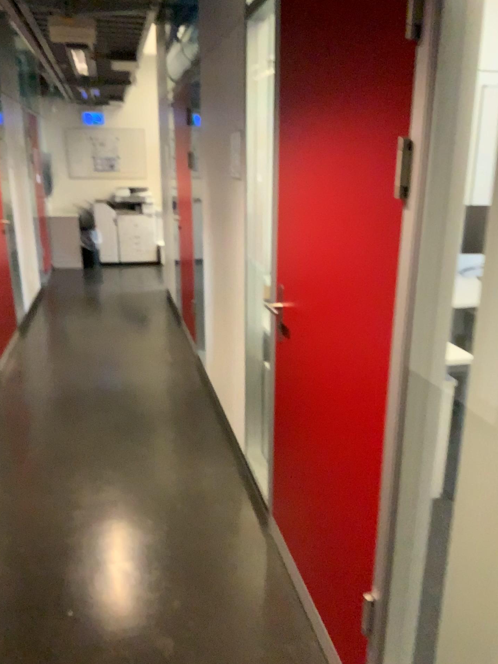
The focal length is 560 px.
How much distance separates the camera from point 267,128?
8.07ft

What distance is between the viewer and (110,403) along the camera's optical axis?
3889mm

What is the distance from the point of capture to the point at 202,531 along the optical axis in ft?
8.32

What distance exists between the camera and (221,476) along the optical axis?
297 centimetres

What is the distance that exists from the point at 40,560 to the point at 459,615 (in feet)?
5.73

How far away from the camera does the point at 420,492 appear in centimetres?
132

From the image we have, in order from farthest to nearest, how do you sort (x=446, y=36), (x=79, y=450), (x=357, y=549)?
(x=79, y=450), (x=357, y=549), (x=446, y=36)

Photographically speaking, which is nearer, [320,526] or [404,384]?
[404,384]

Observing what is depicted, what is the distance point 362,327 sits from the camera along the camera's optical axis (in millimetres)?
1482

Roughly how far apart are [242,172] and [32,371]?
2608 mm

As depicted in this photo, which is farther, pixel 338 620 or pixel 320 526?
pixel 320 526

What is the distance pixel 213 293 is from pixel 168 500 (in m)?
1.34

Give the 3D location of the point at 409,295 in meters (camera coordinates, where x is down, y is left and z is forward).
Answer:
(-0.08, -0.34, 1.21)

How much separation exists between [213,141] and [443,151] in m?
2.24

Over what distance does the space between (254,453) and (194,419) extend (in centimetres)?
82

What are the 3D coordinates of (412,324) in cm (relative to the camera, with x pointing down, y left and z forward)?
(-2, -35, 122)

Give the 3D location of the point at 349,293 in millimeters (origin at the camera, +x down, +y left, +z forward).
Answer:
(-106, -275, 1543)

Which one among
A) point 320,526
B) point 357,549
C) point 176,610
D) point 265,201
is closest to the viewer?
point 357,549

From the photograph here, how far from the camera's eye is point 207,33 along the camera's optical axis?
9.84 feet

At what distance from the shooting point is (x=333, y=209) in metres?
1.61

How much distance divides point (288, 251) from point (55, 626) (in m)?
1.58

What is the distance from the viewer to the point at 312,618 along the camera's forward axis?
203 centimetres

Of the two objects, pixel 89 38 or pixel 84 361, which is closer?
pixel 89 38
